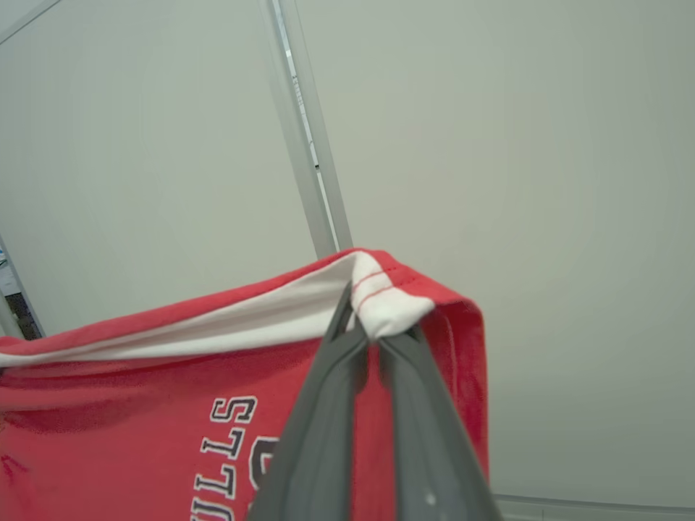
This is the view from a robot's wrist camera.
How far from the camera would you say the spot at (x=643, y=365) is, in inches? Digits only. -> 18.0
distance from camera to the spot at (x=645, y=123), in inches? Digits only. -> 15.1
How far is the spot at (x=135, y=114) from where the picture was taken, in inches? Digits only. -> 23.4
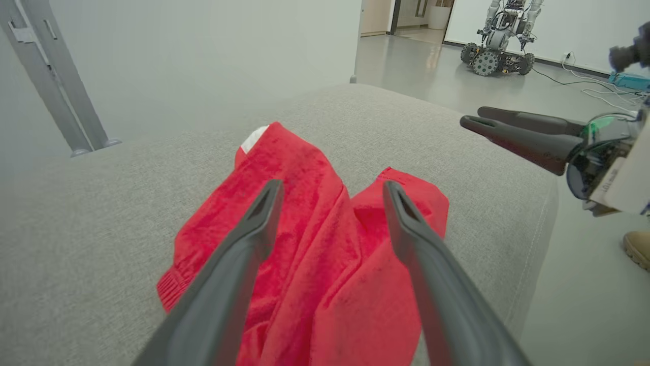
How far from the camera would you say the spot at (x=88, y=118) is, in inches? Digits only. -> 21.4
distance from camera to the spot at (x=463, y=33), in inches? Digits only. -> 123.5
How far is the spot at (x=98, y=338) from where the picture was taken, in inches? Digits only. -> 5.8
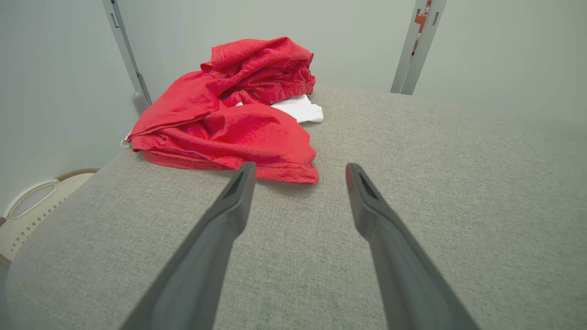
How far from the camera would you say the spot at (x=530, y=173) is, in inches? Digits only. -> 9.9
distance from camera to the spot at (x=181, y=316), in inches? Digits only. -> 2.1
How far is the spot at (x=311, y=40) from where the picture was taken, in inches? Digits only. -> 28.4
